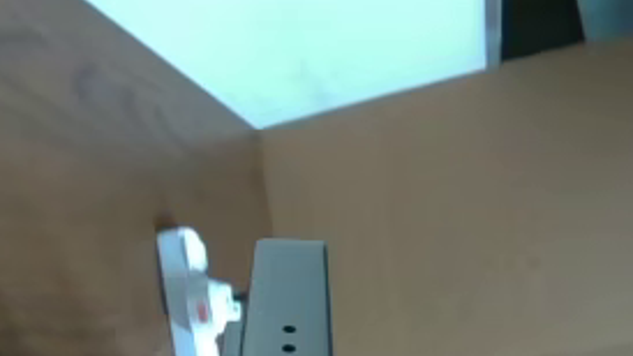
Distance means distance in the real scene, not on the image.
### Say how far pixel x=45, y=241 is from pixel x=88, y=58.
20.9 centimetres

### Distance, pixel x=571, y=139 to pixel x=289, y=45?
41.5 centimetres

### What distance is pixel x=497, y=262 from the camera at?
103.5 centimetres

